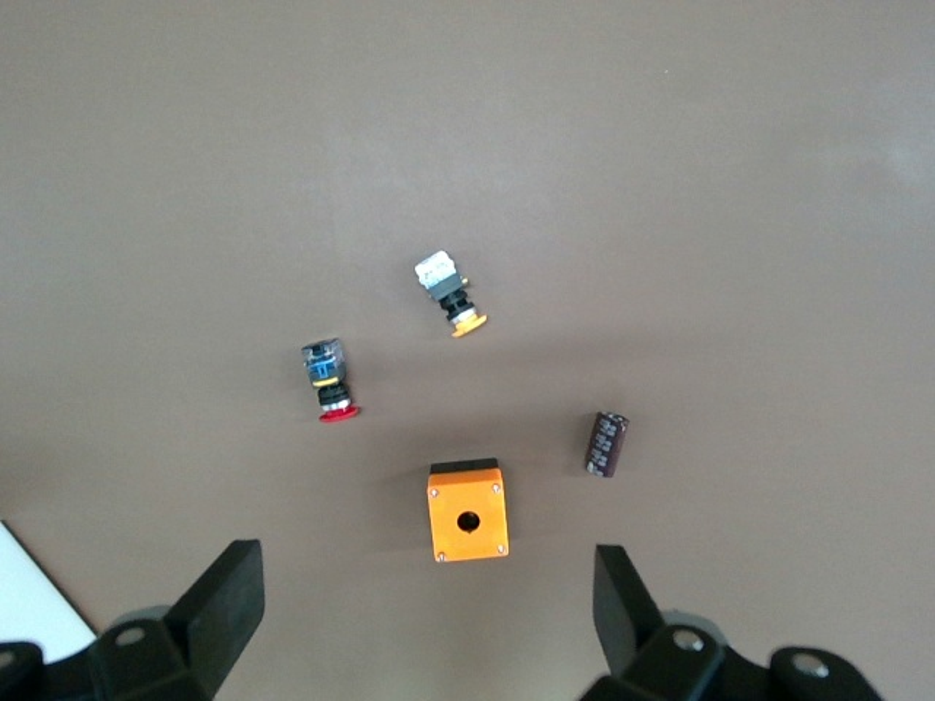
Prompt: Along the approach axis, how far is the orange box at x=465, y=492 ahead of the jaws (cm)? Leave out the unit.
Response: 36.0

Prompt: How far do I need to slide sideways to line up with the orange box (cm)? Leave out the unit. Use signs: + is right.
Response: 0.9

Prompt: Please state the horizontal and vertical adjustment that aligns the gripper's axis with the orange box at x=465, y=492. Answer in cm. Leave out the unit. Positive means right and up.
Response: (0.9, -11.5)

